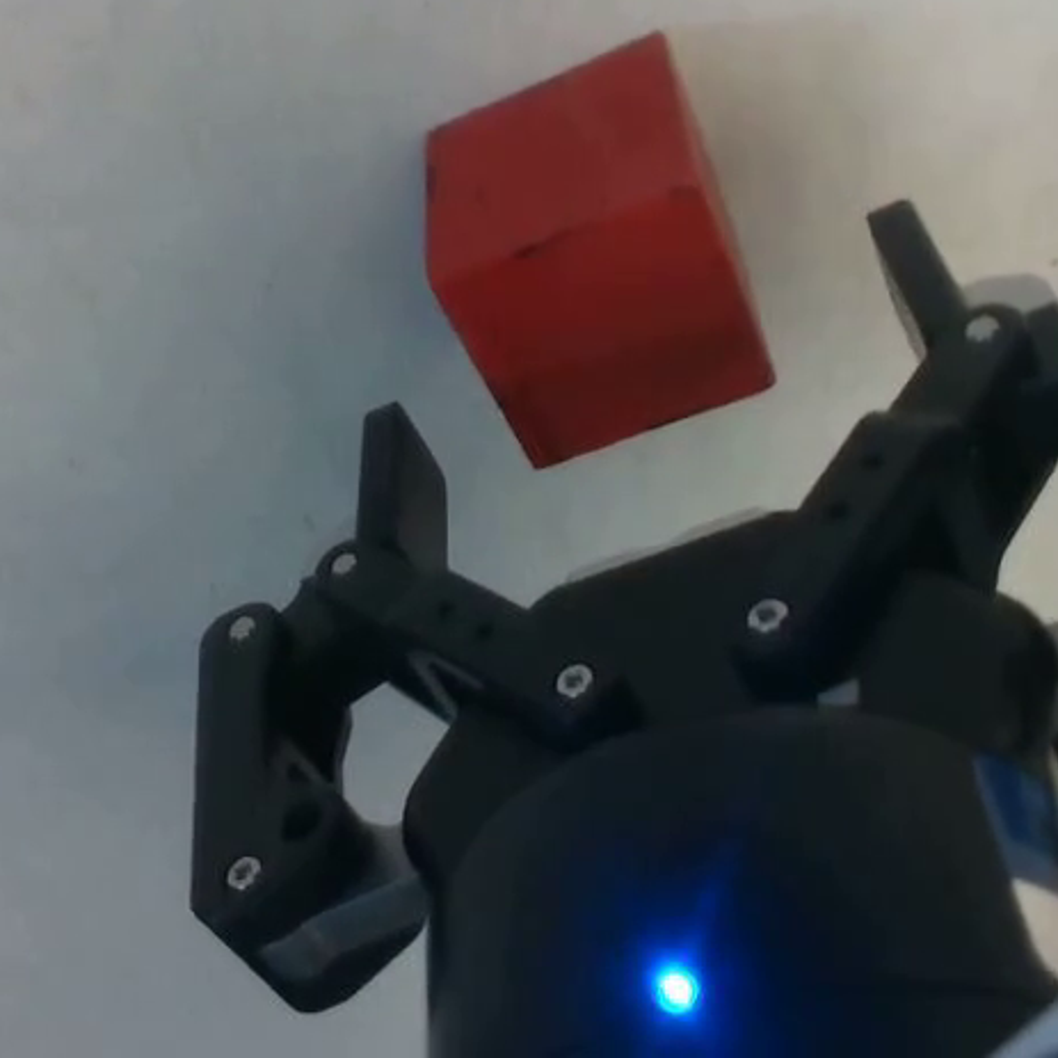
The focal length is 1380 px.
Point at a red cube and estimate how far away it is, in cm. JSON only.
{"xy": [595, 250], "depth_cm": 22.2}
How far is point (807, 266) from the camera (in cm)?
29.4
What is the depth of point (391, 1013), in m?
0.534
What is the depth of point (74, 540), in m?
0.346
